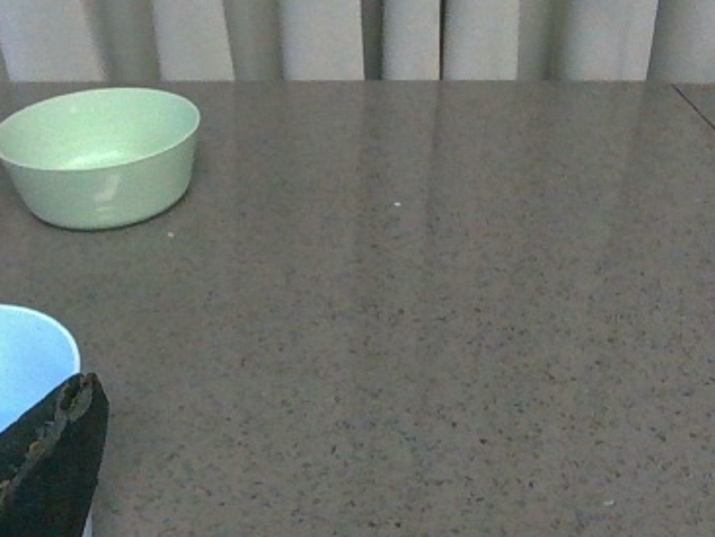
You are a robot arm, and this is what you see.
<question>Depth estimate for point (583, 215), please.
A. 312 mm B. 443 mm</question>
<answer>B</answer>
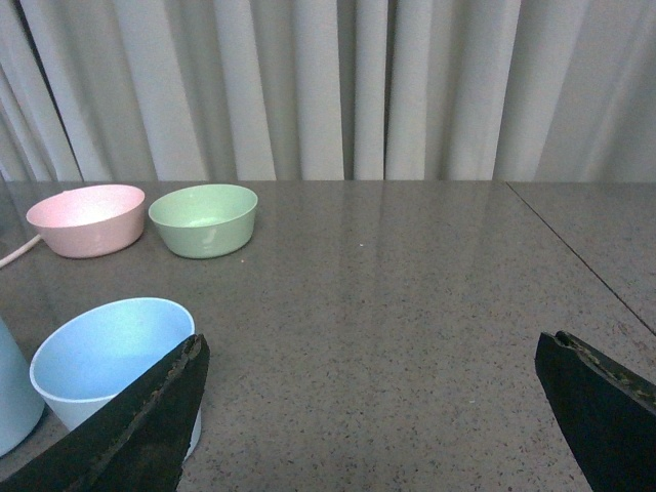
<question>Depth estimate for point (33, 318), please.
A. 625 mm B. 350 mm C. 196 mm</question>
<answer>B</answer>
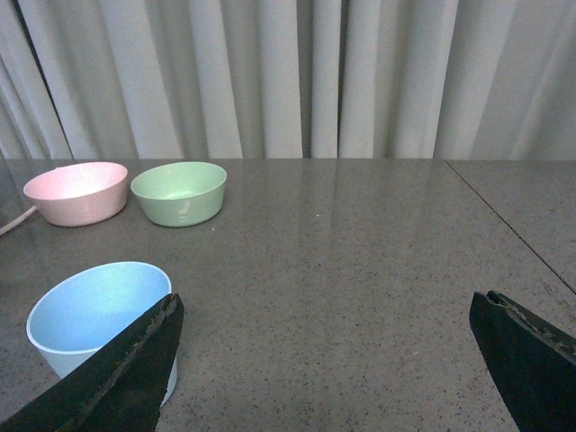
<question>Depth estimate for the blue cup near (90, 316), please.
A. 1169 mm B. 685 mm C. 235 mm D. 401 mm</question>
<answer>C</answer>
